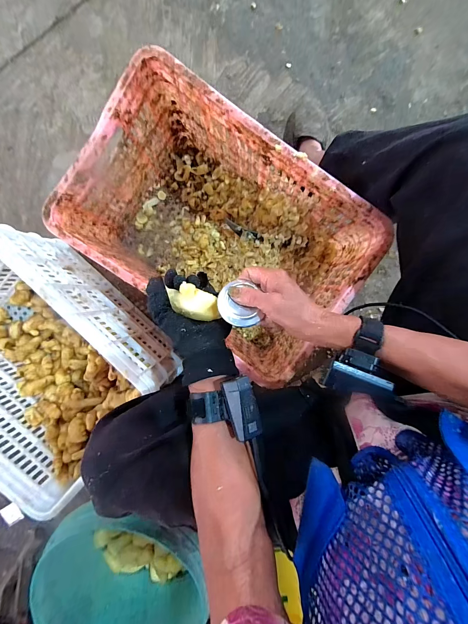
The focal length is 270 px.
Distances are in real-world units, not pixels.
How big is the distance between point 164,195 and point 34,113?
0.41m

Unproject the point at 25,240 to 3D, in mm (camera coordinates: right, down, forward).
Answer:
(-459, -158, 590)

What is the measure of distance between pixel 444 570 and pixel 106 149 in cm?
66.4

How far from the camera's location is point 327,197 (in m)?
0.47

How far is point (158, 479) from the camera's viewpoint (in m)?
0.33

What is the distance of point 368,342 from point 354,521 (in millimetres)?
163

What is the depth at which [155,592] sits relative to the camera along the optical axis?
22.98 inches

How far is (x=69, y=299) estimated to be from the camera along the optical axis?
1.754ft

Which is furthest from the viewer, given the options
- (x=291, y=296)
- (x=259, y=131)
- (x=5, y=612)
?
(x=5, y=612)

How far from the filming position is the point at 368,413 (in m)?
0.34

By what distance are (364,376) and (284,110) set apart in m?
0.71

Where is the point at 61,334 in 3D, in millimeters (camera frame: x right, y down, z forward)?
(-456, 59, 708)

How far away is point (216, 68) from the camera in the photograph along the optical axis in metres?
0.69

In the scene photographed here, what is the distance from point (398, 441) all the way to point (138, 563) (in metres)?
0.60

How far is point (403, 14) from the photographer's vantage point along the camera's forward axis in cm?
65.7

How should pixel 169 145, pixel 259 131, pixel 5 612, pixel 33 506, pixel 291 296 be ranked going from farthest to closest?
pixel 5 612, pixel 169 145, pixel 33 506, pixel 259 131, pixel 291 296

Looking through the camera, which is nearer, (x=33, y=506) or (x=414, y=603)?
(x=414, y=603)

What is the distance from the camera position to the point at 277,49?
0.67 m

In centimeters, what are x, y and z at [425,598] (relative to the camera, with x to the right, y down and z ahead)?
(12.0, 17.9, 16.8)

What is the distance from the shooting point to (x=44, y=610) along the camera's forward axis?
1.520 ft

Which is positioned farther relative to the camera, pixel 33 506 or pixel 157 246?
pixel 157 246

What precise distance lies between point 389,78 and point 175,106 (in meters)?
0.55

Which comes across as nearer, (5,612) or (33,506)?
(33,506)
